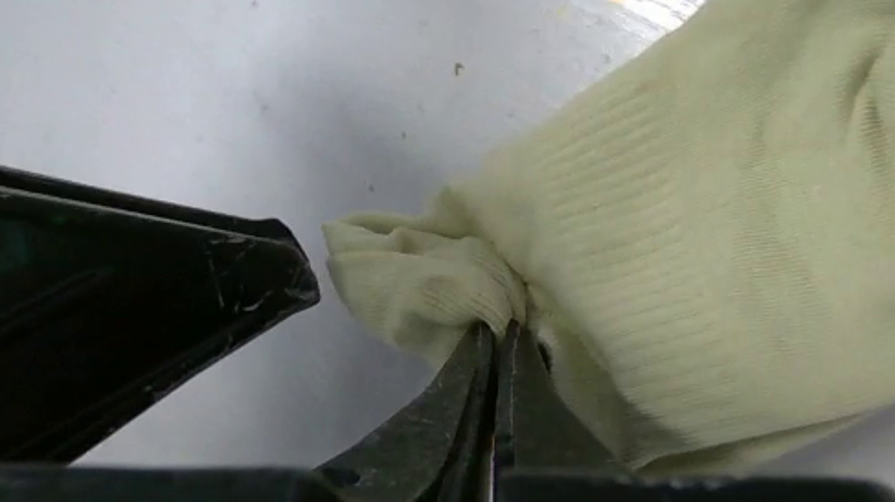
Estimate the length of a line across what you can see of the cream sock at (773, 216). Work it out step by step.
Actual span: about 7.4 cm
Opposite edges: (661, 39), (891, 402)
Apparent span = sqrt((891 - 661)^2 + (402 - 39)^2) = 430 px
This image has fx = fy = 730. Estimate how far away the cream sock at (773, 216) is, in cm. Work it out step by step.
Depth = focal length * actual span / apparent span = 730 * 7.4 / 430 = 12.6 cm
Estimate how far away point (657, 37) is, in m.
0.144
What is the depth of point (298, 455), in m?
0.207
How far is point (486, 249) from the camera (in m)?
0.153
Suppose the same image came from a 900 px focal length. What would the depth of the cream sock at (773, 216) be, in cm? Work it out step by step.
Depth = focal length * actual span / apparent span = 900 * 7.4 / 430 = 15.5 cm
